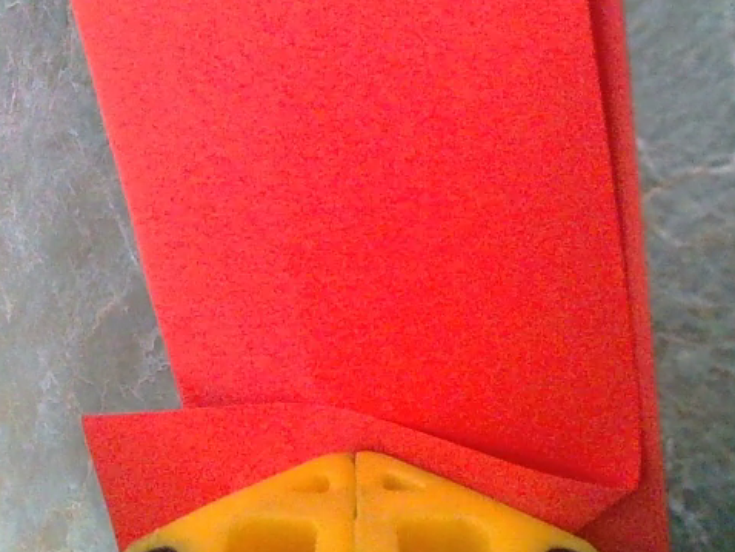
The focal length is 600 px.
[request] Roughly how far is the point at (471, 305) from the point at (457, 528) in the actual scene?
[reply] roughly 0.026 meters
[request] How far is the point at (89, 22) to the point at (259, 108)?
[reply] roughly 0.052 meters
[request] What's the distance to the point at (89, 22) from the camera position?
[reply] roughly 0.115 meters
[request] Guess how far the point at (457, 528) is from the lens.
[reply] roughly 0.072 meters
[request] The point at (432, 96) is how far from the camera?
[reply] roughly 0.068 meters
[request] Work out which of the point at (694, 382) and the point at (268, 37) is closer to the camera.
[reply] the point at (694, 382)
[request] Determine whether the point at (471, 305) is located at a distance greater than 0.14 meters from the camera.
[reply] no
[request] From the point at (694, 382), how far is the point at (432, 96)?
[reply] roughly 0.040 meters
